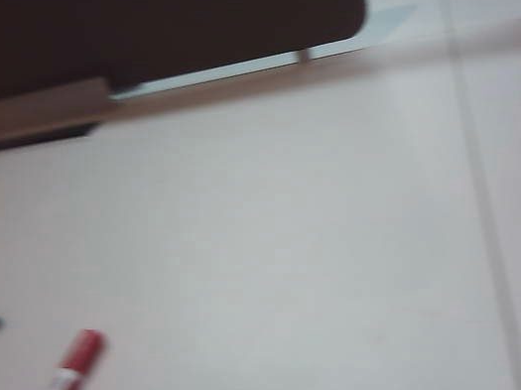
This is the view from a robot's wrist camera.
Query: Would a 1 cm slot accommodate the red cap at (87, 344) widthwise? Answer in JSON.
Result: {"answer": false}
